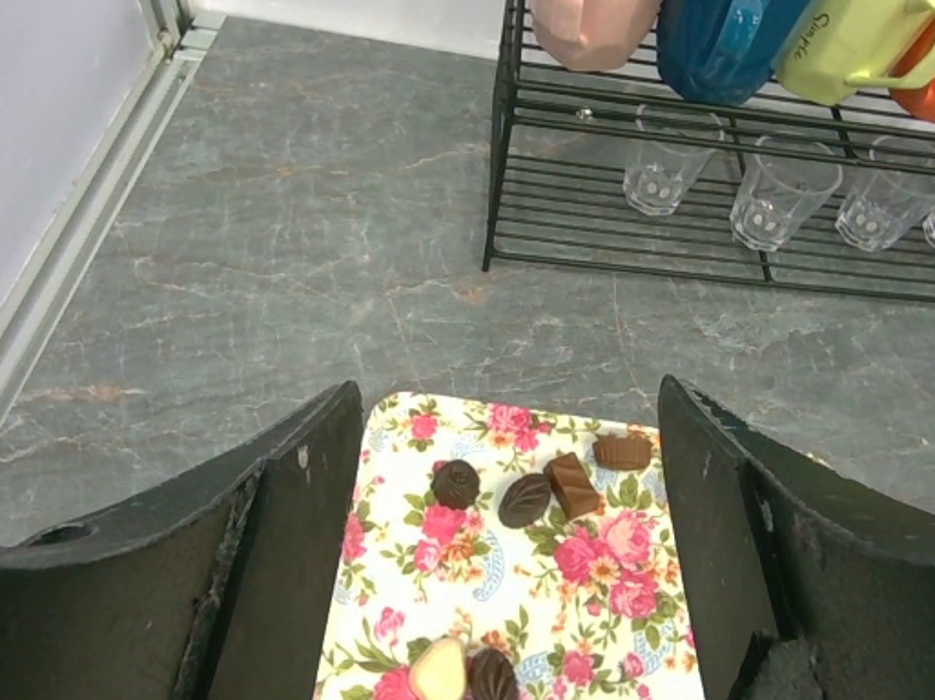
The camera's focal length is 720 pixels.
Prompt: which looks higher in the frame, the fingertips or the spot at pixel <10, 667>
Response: The fingertips are higher in the frame.

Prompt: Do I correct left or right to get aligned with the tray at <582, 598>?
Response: Right!

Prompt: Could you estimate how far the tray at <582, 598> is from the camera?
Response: The tray at <582, 598> sits about 15.6in away.

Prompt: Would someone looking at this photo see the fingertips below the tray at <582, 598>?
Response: No.

